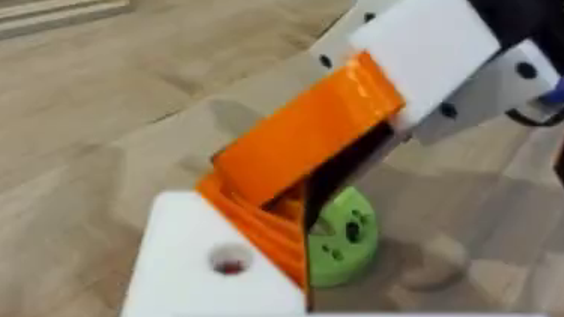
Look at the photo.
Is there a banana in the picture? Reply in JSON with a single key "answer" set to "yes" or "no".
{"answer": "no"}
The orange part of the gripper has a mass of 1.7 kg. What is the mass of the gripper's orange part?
1.7 kg
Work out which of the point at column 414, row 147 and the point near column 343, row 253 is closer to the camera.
Weighing the point at column 414, row 147 against the point near column 343, row 253 for camera distance, the nearer is the point near column 343, row 253.
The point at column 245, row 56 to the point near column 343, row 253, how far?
The estimated distance from the point near column 343, row 253 to the point at column 245, row 56 is 254 millimeters.
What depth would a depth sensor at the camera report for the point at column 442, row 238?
The z-distance from the camera to the point at column 442, row 238 is 392 millimeters.
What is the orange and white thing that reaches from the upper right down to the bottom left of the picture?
A robot gripper
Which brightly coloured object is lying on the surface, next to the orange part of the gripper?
A round green object with holes
